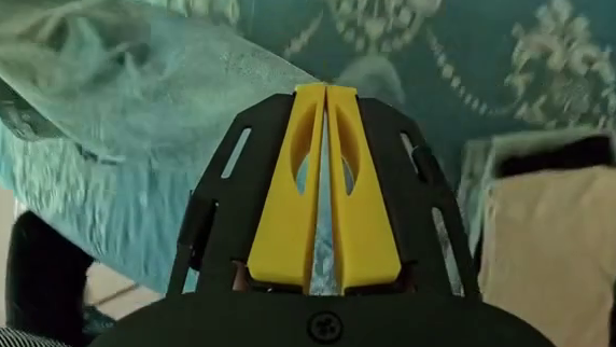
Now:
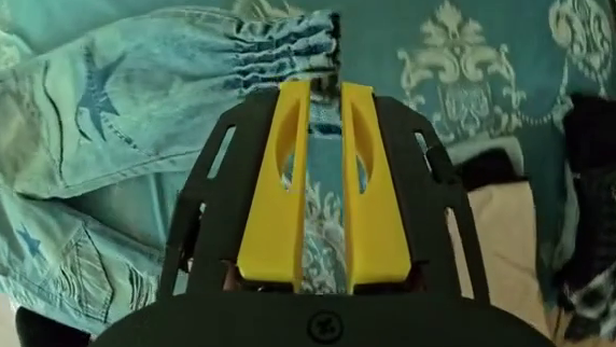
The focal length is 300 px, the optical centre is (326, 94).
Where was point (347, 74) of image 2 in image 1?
[463, 33]
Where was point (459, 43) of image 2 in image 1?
[568, 34]
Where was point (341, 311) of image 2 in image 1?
on the gripper
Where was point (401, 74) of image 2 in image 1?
[512, 51]
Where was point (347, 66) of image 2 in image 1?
[464, 25]
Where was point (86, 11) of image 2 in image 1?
out of view
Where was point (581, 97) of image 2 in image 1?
out of view
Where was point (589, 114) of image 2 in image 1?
out of view
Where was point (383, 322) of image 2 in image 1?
on the gripper
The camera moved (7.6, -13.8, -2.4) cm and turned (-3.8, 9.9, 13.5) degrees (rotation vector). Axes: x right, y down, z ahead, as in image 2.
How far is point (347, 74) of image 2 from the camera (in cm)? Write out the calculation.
Same point in image 1: (463, 33)
Lens distortion: too large to triangulate
Depth ≈ 50.4 cm
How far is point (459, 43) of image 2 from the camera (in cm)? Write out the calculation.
Same point in image 1: (568, 34)
Lens distortion: too large to triangulate
Depth ≈ 51.6 cm
